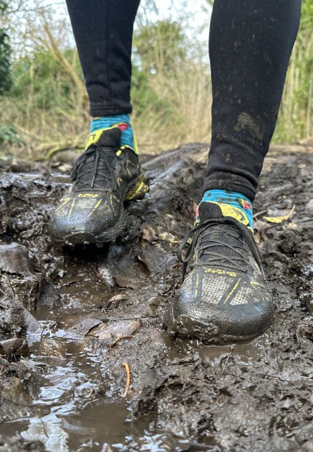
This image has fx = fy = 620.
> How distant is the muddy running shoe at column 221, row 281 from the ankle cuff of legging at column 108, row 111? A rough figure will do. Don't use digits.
thirty-five centimetres
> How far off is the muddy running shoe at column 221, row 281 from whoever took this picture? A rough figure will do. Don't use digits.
seventy centimetres
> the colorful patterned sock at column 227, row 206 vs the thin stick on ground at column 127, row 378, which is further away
the colorful patterned sock
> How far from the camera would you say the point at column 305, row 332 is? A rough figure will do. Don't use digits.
seventy centimetres
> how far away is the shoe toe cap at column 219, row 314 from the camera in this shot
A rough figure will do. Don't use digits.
sixty-seven centimetres
